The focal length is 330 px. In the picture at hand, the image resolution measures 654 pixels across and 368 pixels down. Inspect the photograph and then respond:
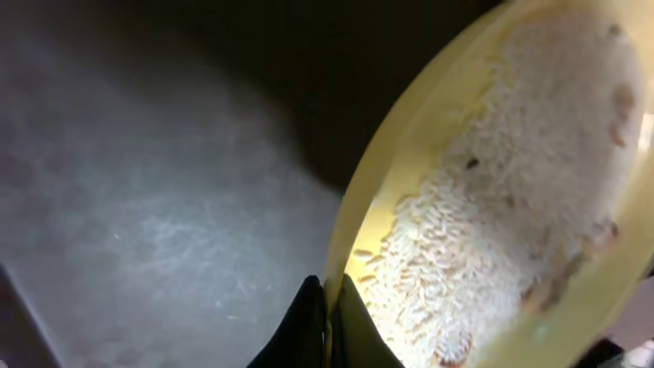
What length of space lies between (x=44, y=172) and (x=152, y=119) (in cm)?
5.1

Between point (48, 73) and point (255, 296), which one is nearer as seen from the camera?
point (48, 73)

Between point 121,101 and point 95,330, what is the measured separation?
0.121m

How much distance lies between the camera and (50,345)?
0.551 ft

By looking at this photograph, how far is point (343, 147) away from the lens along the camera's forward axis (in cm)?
19.7

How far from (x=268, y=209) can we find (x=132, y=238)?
0.071 metres

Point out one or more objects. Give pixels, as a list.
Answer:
- yellow plate (491,205)

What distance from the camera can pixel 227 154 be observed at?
6.83 inches

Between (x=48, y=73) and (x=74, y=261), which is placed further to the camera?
(x=74, y=261)

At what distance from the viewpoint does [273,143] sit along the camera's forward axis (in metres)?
0.181

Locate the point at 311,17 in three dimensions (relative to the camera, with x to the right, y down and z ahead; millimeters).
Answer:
(-6, -84, 168)

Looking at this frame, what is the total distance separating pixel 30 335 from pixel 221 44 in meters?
0.172

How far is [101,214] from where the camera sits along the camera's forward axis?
0.159 metres

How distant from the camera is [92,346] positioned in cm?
17.6

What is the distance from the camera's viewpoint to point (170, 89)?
0.506ft

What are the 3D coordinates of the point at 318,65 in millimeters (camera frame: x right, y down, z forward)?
(-3, -62, 177)

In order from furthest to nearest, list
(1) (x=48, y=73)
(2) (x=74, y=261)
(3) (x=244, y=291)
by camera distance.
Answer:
(3) (x=244, y=291) > (2) (x=74, y=261) > (1) (x=48, y=73)

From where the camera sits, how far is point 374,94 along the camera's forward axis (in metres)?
0.194
